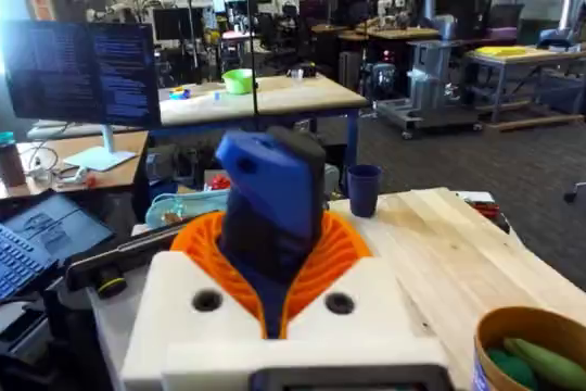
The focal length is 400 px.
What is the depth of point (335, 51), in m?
4.526
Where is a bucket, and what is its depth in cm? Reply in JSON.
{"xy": [238, 77], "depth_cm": 229.1}
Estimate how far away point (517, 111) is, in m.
3.902
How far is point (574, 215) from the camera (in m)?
2.295
